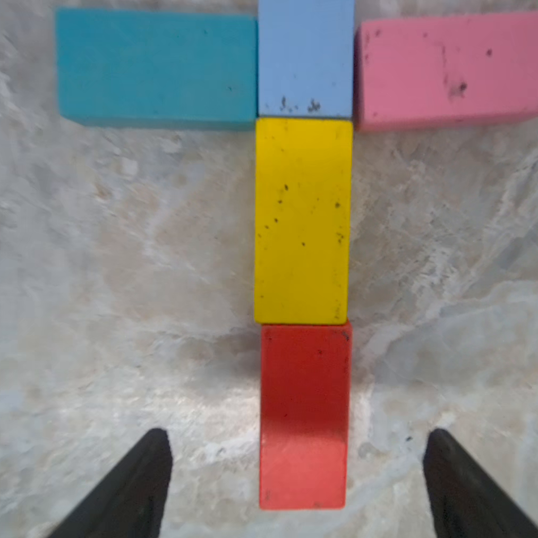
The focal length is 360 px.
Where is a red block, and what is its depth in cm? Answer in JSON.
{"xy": [304, 353], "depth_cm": 11.5}
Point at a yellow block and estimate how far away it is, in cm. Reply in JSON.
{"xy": [304, 149], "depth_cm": 11.0}
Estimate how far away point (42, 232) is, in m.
0.122
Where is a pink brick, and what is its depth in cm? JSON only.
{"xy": [456, 69], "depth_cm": 11.0}
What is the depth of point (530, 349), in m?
0.135
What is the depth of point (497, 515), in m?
0.064
